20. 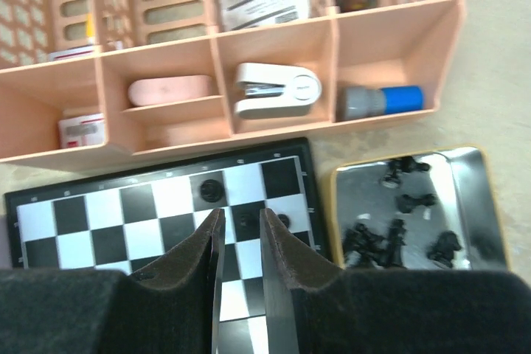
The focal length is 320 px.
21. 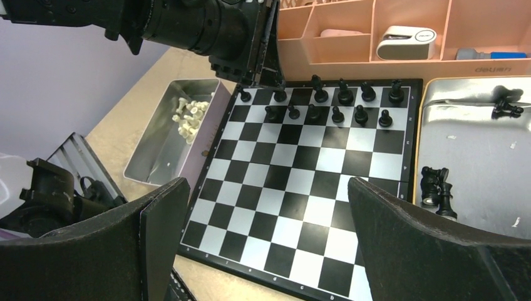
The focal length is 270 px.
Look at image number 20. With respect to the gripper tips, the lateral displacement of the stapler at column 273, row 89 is 2.3 cm to the right.
